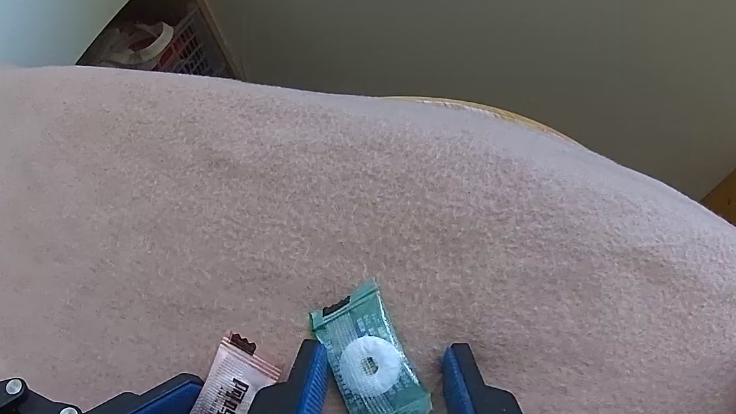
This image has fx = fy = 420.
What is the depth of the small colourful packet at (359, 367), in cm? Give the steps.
Actual size ≈ 2.2 cm
Edge pixels: (335, 379), (401, 347)
Apparent size = sqrt((401 - 335)^2 + (379 - 347)^2) = 73 px
Distance from the camera = focal length * actual size / apparent size = 420 * 2.2 / 73 = 12.7 cm
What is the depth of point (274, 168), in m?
0.15
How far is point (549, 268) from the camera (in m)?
0.13
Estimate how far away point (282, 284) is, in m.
0.14
